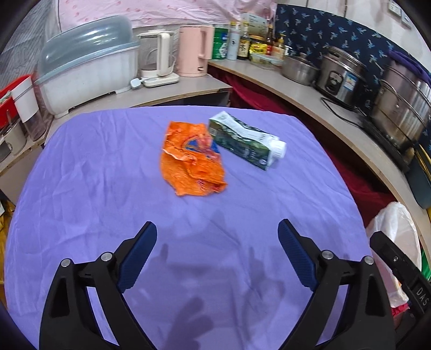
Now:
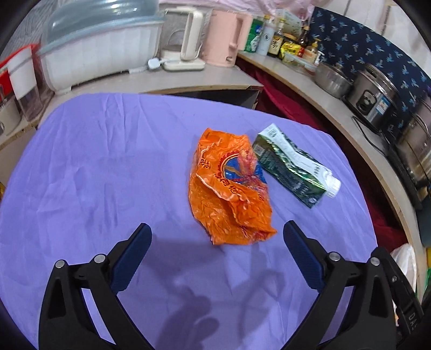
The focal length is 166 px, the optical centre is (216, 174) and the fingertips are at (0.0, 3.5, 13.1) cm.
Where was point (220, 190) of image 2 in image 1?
[176, 154]
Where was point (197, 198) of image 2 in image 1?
[165, 166]
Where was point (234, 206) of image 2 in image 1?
[187, 164]
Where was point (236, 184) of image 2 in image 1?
[190, 151]
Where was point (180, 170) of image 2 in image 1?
[156, 153]
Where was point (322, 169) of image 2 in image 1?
[267, 136]
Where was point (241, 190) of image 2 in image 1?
[193, 155]
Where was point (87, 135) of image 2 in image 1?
[89, 140]
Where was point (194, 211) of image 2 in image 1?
[163, 174]
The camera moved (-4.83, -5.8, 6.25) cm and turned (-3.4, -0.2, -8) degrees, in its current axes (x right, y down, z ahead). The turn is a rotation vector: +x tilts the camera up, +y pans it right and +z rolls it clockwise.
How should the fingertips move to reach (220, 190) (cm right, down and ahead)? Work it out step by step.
Match in image 1: (176, 154)
Lens distortion: small
Without the rotation = (176, 154) rotated by (3.4, 0.2, 8) degrees = (180, 139)
Shift in y = 139 - 190 = -51 px
Pixels from centre = 139 - 174 = -35 px
Depth = (focal length * move down - pixels from centre * move ahead) / shift = (166 * (-5.8) - (-35) * 6.25) / (-51) = (-962.8 - (-218.75)) / (-51) = -744.05 / (-51) = 14.6 cm
Right of the camera = (x - centre x) * depth / focal length = (220 - 216) * 14.6 / 166 = 0.4 cm
Down from the camera = (y - centre y) * depth / focal length = (190 - 174) * 14.6 / 166 = 1.4 cm
From the fingertips = (right, down, depth) - fingertips = (0.4, 1.4, 14.6) - (0.0, 3.5, 13.1) = (0.4, -2.1, 1.5) cm
If I closed now, would that point be between the fingertips? no
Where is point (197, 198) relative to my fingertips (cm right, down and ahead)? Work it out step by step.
Match in image 1: (165, 166)
Lens distortion: small
Without the rotation = (165, 166) rotated by (3.4, 0.2, 8) degrees = (168, 149)
Shift in y = 149 - 198 = -49 px
Pixels from centre = 149 - 174 = -25 px
Depth = (focal length * move down - pixels from centre * move ahead) / shift = (166 * (-5.8) - (-25) * 6.25) / (-49) = (-962.8 - (-156.25)) / (-49) = -806.55 / (-49) = 16.5 cm
Right of the camera = (x - centre x) * depth / focal length = (197 - 216) * 16.5 / 166 = -1.9 cm
Down from the camera = (y - centre y) * depth / focal length = (198 - 174) * 16.5 / 166 = 2.4 cm
From the fingertips = (right, down, depth) - fingertips = (-1.9, 2.4, 16.5) - (0.0, 3.5, 13.1) = (-1.9, -1.1, 3.4) cm
If I closed now, would that point be between the fingertips? no
